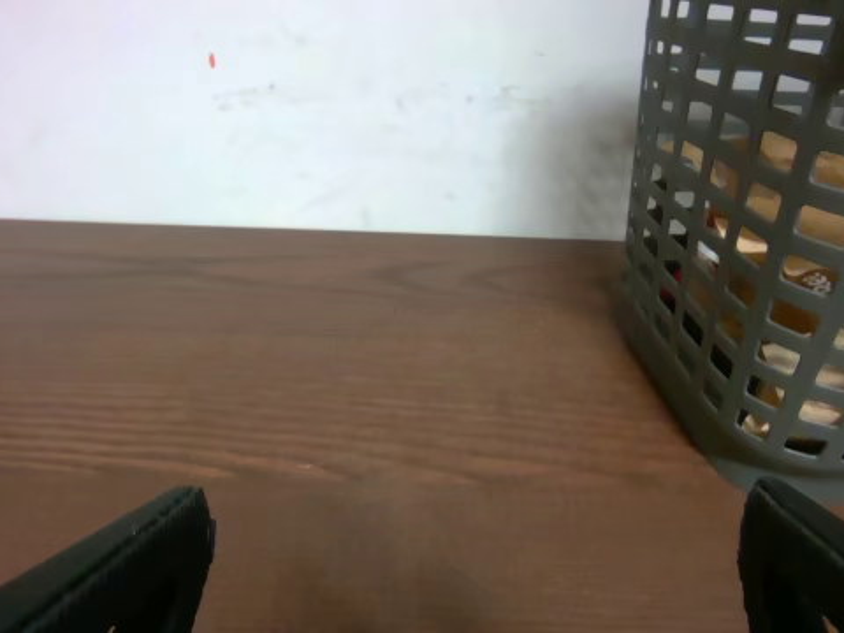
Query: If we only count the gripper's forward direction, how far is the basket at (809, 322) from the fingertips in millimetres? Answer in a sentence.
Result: Looking down the gripper's axis, the fingertips are behind the basket by 169 mm.
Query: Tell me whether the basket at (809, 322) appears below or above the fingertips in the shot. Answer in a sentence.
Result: The basket at (809, 322) appears above the fingertips in the shot.
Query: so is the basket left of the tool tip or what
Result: no
